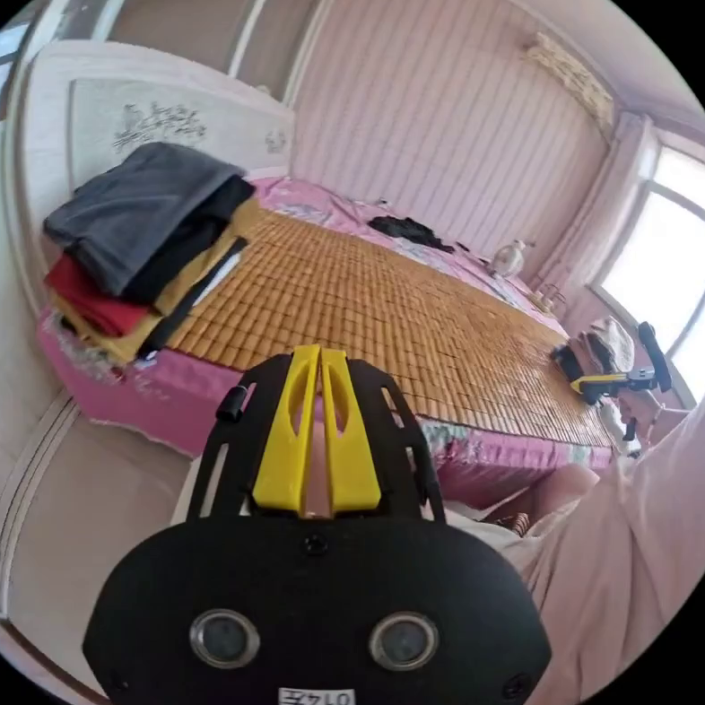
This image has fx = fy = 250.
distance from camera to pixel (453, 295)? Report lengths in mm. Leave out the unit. 1036
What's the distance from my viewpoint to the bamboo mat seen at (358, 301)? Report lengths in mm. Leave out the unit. 694
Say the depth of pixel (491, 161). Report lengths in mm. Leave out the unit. 1740
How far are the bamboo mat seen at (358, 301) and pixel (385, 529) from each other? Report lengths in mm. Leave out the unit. 669
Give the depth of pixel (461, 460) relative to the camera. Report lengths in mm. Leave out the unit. 485
